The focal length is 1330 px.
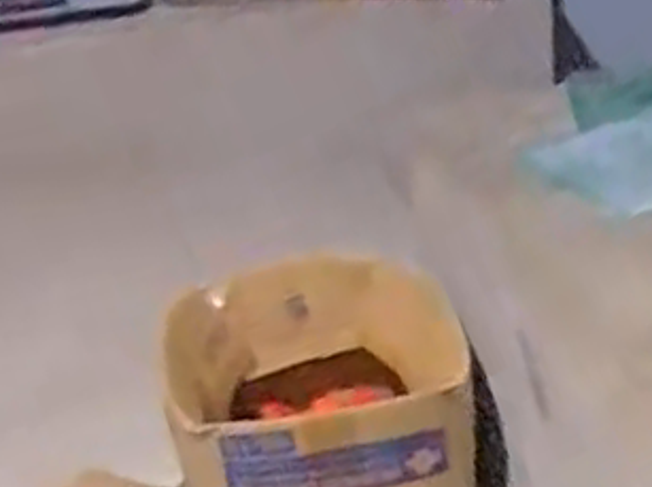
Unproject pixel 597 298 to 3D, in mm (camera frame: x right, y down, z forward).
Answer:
(263, 53, 1275)

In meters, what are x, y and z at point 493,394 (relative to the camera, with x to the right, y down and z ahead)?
(0.175, 0.157, 1.373)

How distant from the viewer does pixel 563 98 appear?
64.00 inches

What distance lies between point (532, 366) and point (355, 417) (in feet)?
0.614

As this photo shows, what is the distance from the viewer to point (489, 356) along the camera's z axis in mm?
1360

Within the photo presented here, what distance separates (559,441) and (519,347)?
0.339 ft

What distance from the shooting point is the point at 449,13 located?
2877mm

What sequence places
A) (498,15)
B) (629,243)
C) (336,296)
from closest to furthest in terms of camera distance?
(629,243)
(336,296)
(498,15)

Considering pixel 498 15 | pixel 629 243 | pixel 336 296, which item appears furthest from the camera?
pixel 498 15

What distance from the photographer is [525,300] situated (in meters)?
1.316

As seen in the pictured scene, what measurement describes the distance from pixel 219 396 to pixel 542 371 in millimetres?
565

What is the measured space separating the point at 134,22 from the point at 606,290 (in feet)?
5.870

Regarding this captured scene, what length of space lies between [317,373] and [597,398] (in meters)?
0.537

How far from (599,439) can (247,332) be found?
1.805 ft

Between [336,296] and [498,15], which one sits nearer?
[336,296]

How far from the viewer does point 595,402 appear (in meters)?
1.293

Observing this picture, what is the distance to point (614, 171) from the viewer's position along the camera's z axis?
4.583 ft

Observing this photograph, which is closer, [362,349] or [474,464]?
[474,464]

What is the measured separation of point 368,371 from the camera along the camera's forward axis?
1755 mm

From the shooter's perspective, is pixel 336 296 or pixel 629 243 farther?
pixel 336 296

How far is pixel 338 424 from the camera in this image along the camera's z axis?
4.349ft

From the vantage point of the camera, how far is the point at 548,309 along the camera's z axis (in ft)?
4.289

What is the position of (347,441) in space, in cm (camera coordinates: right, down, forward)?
(2.1, 20.0, 133.7)
